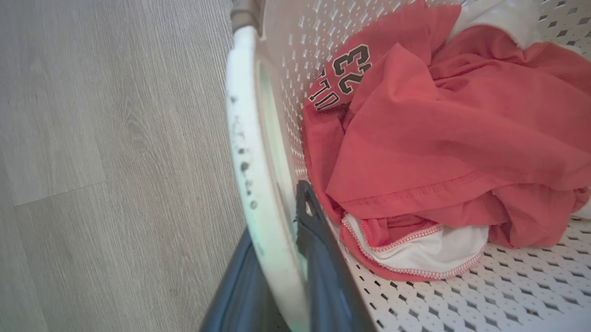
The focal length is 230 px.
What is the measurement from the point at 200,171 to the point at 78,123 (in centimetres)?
23.3

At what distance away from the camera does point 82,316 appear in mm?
375

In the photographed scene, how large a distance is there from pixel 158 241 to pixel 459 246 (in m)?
0.420

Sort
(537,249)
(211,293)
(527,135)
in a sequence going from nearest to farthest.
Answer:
(527,135) < (537,249) < (211,293)

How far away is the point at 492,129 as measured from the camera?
0.129 metres

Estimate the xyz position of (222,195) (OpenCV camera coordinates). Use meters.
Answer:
(-0.120, 0.065, 0.373)

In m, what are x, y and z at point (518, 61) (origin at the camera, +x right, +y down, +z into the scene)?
(0.179, -0.076, 0.170)

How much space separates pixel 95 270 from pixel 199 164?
26.8 cm

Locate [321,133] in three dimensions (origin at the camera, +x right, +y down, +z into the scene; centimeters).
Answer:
(2.1, -1.9, 17.6)

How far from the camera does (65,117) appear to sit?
1.237 feet

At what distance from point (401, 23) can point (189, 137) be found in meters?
0.338

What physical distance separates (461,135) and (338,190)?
0.083 metres

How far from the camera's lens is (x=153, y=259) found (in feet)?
1.234

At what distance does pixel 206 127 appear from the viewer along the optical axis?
14.83 inches

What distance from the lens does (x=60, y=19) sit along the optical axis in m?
0.391

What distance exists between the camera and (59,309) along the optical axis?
372mm

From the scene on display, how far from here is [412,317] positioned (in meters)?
0.137

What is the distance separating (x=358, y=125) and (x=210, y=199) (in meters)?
0.306

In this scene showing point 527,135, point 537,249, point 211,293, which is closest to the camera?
point 527,135

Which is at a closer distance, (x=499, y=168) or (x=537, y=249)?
(x=499, y=168)

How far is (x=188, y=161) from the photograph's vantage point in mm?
375

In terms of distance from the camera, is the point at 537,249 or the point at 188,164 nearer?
the point at 537,249
